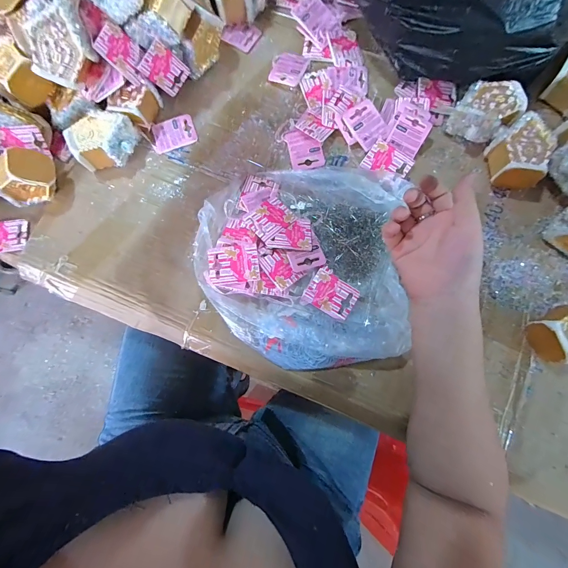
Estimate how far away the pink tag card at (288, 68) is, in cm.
46.1
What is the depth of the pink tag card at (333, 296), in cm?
38.2
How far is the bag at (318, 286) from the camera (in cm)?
39.6
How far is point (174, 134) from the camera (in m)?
0.453
